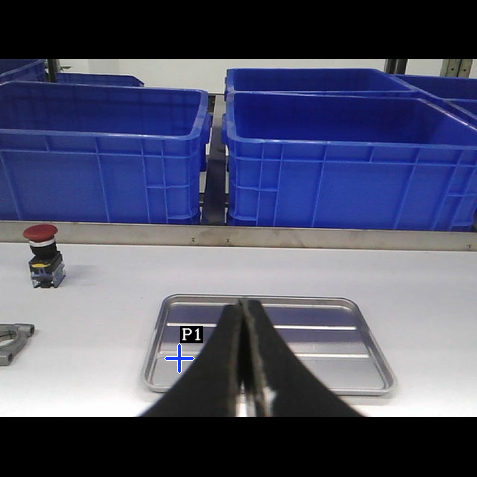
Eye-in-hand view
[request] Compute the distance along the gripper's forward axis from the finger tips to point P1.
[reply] 202 mm
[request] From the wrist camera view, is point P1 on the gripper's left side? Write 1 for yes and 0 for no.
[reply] 1
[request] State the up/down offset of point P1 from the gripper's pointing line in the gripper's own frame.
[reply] Down: 179 mm
